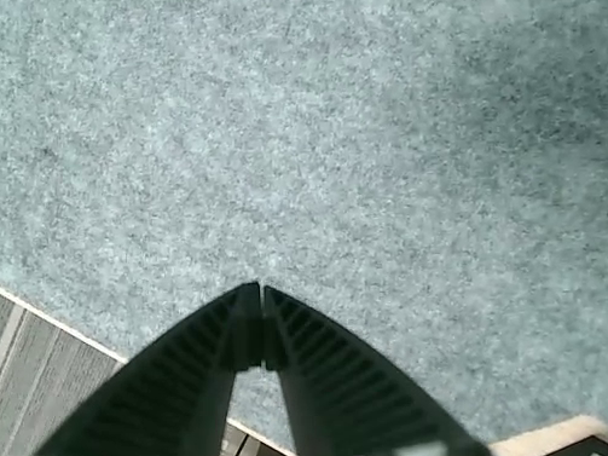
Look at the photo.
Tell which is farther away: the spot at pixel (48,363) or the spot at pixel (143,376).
The spot at pixel (48,363) is further.
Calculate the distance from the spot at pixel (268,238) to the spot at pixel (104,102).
9.7cm
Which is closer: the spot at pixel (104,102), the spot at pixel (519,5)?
The spot at pixel (519,5) is closer.
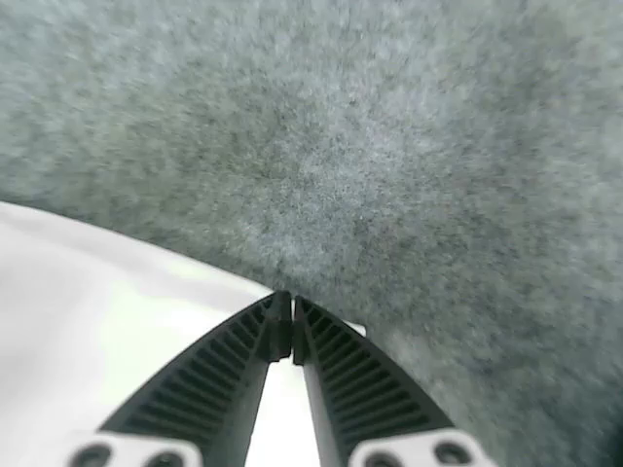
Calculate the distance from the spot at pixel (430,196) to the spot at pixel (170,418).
12.5cm
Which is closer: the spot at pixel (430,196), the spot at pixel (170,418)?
The spot at pixel (170,418) is closer.
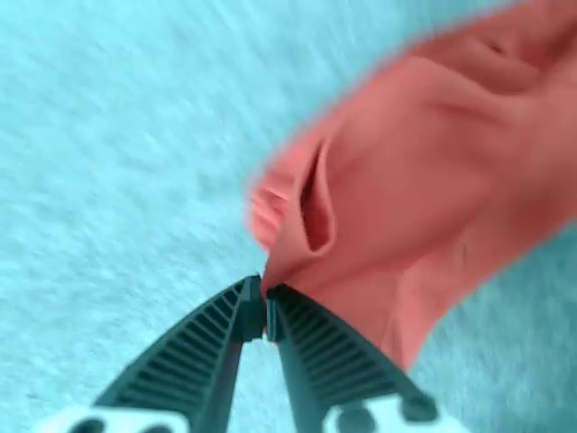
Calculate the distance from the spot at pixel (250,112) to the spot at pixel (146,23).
9.9cm
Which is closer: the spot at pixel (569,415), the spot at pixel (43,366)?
The spot at pixel (569,415) is closer.
